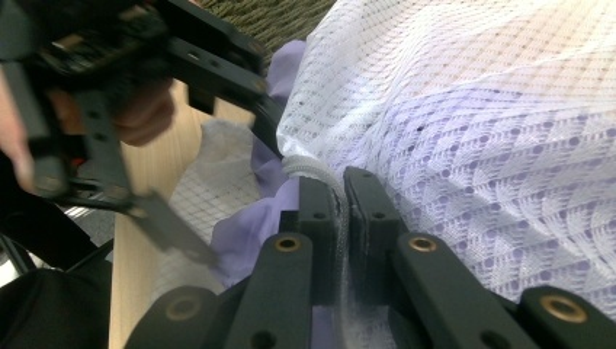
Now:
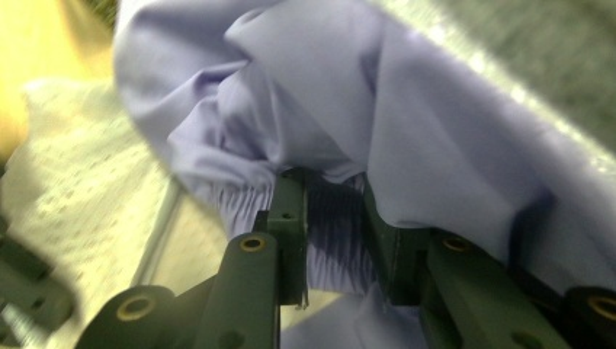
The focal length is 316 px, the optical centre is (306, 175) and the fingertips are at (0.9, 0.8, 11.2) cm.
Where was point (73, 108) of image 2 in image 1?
[230, 141]
